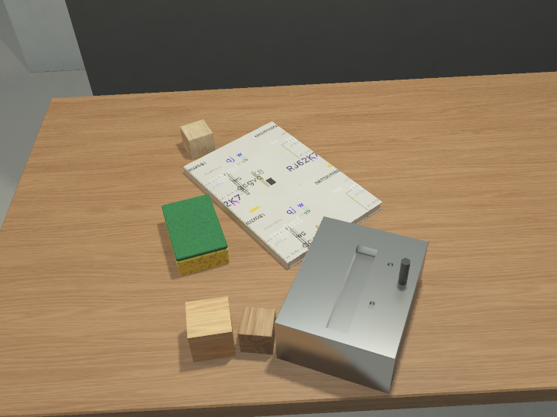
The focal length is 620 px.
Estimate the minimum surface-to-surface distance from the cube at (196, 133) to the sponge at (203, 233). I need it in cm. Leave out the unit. 11.7
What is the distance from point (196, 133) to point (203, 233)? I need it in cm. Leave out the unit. 20.3
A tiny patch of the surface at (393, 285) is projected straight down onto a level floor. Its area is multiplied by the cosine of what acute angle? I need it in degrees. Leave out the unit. 0
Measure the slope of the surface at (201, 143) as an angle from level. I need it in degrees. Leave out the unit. 90
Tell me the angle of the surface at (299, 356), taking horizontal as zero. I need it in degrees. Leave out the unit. 90
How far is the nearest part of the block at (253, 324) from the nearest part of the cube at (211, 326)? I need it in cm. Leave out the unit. 0.6
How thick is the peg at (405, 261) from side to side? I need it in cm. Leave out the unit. 1.0
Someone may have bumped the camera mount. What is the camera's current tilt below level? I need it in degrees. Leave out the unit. 45
